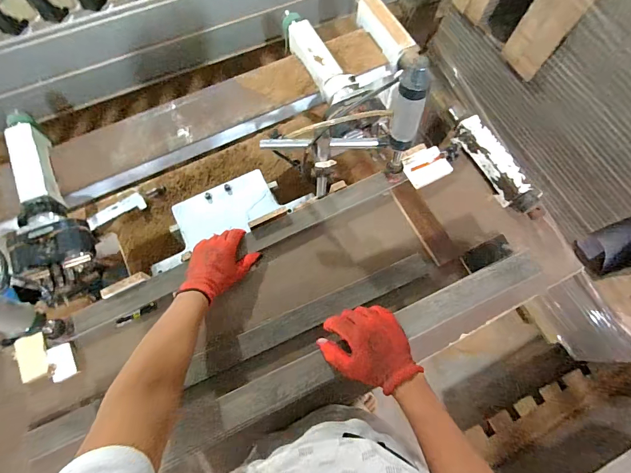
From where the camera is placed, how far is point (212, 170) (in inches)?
42.39

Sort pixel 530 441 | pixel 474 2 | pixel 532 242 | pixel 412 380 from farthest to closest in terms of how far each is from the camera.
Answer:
1. pixel 530 441
2. pixel 474 2
3. pixel 532 242
4. pixel 412 380

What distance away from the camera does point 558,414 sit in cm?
125.9

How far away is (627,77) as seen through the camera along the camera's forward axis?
0.828m

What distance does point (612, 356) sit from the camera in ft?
3.816

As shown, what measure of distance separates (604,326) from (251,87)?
4.305ft

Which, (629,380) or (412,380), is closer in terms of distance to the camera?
(412,380)

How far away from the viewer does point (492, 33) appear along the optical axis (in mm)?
1058

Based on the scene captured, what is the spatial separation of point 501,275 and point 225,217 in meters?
0.585

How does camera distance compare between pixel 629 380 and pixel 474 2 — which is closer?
pixel 474 2

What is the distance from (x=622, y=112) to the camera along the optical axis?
2.846ft

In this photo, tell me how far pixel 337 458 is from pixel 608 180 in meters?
1.028

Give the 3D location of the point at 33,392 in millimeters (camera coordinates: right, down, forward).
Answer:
(-489, 270, 608)

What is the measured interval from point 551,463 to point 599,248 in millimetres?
709

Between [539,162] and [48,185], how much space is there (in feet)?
4.405

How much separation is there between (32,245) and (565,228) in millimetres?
1439

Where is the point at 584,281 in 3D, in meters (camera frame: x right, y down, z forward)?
(0.828, 0.140, 1.079)

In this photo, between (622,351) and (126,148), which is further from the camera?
(622,351)

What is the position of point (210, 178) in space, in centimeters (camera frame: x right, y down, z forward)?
(-32.4, -17.8, 107.7)

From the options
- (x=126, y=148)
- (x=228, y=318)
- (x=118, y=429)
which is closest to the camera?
(x=118, y=429)

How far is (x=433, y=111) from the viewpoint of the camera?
4.751ft

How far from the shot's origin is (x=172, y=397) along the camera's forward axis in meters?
0.411

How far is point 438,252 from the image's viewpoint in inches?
28.43
